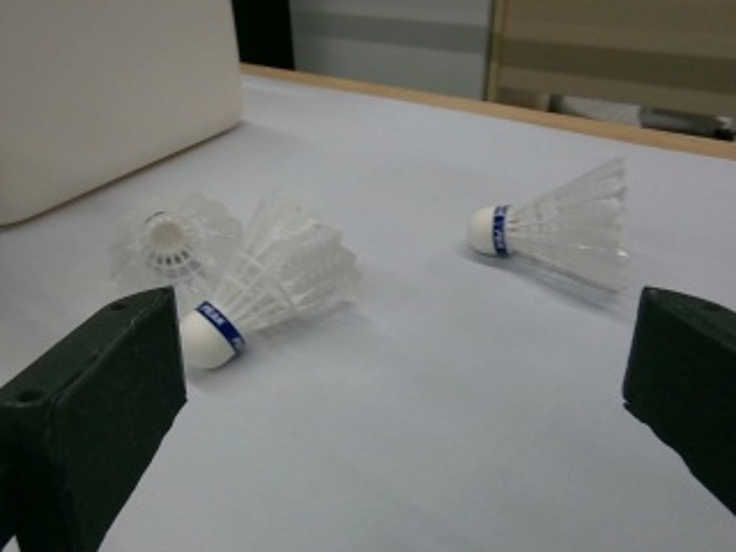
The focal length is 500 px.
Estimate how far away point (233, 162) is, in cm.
39.3
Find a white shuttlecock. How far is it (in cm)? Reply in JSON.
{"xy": [564, 231], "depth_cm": 23.0}
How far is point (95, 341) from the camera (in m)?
0.071
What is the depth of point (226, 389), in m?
0.206
